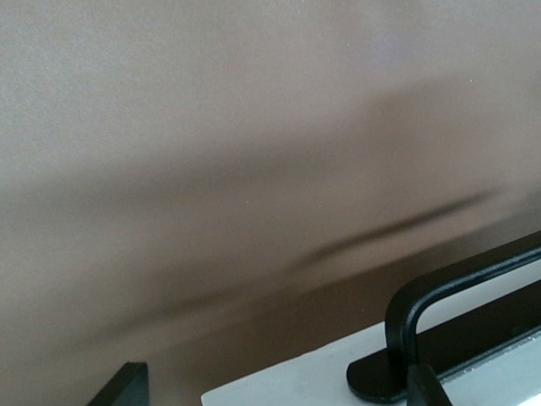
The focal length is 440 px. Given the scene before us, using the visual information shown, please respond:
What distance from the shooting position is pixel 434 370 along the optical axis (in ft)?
0.58

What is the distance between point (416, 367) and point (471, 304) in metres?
0.09

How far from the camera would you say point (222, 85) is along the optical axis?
0.28 meters

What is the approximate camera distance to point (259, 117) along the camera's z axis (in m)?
0.29

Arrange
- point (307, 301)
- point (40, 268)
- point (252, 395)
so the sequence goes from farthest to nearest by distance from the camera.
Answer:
1. point (307, 301)
2. point (40, 268)
3. point (252, 395)

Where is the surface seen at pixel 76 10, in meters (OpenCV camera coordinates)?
(-0.105, -0.104, 0.248)

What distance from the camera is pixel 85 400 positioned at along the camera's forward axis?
287 mm

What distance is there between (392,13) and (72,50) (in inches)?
8.37

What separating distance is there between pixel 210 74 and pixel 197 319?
16.1cm

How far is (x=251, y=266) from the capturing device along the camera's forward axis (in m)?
0.31

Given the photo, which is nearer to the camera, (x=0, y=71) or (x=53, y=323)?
(x=0, y=71)

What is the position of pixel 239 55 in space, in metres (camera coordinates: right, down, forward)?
(-0.019, -0.093, 0.281)

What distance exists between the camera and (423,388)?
4.98 inches

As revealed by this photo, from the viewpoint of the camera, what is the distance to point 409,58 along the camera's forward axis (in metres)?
0.32

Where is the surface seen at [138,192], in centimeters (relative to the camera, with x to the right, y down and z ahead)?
(-8.0, -0.6, 27.5)

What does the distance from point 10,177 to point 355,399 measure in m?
0.21

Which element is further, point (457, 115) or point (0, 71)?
point (457, 115)

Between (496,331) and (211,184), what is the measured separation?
0.18 m

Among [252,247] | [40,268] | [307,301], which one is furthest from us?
[307,301]

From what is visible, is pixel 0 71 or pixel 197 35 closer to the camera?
pixel 0 71

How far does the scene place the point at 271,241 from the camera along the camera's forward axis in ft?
1.02

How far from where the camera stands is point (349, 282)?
13.36 inches

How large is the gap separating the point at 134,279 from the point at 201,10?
17.0 centimetres
